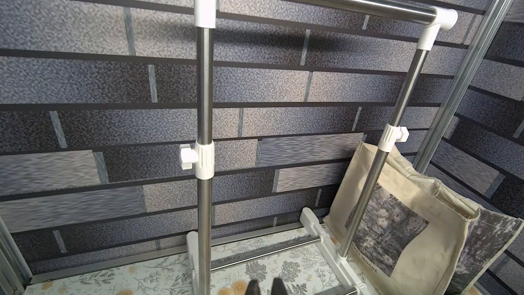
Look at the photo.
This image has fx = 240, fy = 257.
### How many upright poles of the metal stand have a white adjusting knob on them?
Two poles.

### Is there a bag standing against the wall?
Yes, a cream-coloured bag is leaning by the wall on the right.

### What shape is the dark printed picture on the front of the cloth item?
The printed picture is roughly rectangular.

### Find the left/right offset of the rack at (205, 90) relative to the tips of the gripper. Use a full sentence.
The horizontal offset in the image from the tool tip to the rack at (205, 90) is 68 mm to the left.

